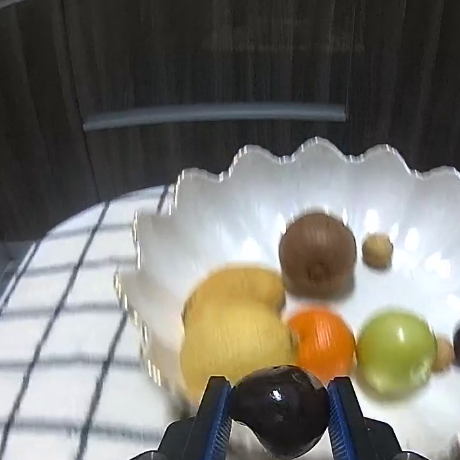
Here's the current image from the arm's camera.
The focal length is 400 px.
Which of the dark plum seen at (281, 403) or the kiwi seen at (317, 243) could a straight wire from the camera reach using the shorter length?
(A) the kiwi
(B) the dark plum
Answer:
B
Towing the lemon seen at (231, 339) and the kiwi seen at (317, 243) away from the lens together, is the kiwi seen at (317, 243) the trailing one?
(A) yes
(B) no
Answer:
B
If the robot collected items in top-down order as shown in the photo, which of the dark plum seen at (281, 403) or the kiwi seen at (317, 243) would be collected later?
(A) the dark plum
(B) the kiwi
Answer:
A
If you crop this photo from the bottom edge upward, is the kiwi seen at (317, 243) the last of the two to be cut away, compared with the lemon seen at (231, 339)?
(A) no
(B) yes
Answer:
B
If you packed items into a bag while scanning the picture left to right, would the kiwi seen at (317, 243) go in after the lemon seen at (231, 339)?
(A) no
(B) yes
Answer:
B
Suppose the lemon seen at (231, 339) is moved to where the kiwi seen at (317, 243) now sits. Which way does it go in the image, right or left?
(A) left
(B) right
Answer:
B
